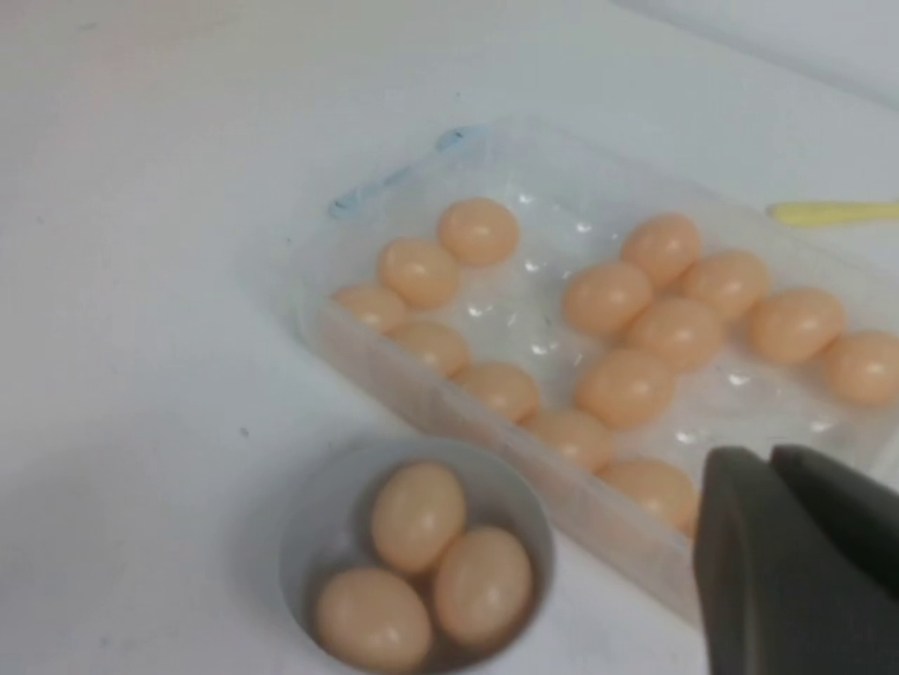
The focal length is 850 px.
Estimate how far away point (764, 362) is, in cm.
49.0
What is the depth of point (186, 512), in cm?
44.0
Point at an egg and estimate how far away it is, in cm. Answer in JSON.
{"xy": [372, 622], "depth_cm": 35.3}
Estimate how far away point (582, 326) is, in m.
0.51
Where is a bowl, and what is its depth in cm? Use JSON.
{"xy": [326, 542], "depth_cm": 39.8}
